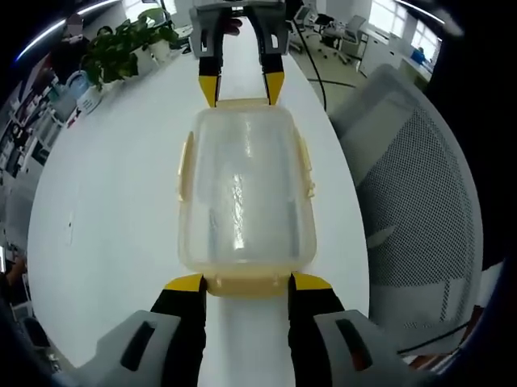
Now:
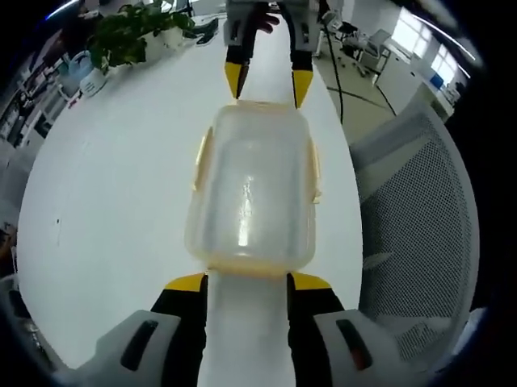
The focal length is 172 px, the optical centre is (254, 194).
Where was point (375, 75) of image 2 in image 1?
[357, 61]
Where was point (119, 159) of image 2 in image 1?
[126, 158]
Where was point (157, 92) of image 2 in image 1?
[152, 100]
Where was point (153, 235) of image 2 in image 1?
[164, 212]
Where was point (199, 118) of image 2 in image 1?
[194, 114]
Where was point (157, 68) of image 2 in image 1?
[148, 80]
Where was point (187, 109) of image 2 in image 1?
[183, 109]
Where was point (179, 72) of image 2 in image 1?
[170, 81]
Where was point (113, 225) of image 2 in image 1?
[125, 213]
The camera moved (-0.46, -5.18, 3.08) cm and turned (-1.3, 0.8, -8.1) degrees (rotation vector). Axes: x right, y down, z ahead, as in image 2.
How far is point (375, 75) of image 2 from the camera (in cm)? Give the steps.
In image 1: (357, 61)
Lens distortion: too large to triangulate
Depth by eye ≈ 179.7 cm
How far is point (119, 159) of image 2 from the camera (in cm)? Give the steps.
In image 1: (126, 158)
Lens distortion: too large to triangulate
Depth by eye ≈ 24.0 cm
